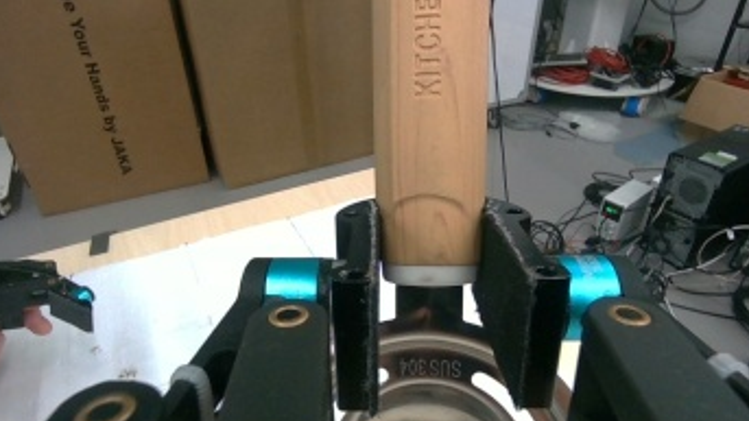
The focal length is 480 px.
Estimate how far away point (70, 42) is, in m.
1.528
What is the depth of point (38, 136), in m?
1.614
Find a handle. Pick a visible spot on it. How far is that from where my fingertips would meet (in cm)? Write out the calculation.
Where the fingertips would meet: pixel (416, 258), depth ≈ 11.2 cm
Handle: pixel (431, 101), depth ≈ 10.0 cm
Forward = object depth − fingertip depth = 10.0 − 11.2 = -1.2 cm
Right of the fingertips ≈ 0.2 cm
Down from the fingertips ≈ -3.4 cm
Total distance = √(forward² + right² + down²) = √((-1.2)² + 0.2² + (-3.4)²) = 3.6 cm
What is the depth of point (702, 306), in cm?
138.2
